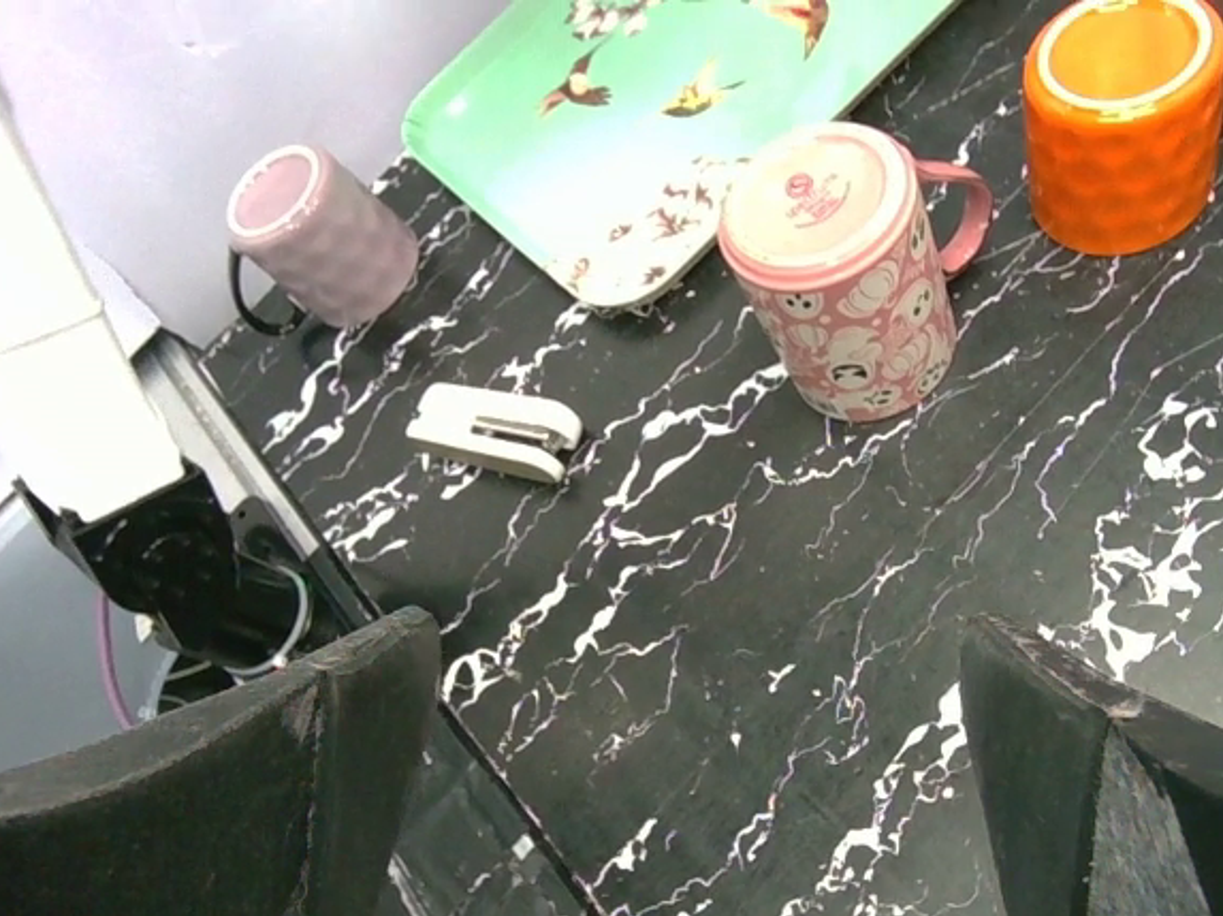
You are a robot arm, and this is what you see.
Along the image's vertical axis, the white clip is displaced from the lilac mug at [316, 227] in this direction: down.
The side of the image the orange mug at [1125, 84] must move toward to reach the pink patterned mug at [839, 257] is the left.
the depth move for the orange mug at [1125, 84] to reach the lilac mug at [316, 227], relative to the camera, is farther
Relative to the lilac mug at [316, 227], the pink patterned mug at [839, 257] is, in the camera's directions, 12 inches to the right, 3 inches down and 8 inches back.
